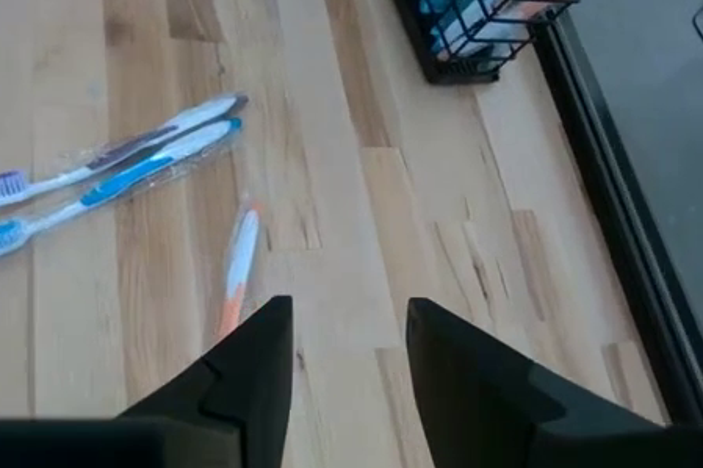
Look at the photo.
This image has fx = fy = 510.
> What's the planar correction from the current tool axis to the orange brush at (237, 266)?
left by 2.0 inches, then down by 3.0 inches
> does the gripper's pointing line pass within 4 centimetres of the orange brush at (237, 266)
no
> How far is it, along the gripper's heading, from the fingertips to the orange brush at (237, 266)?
7.6 inches
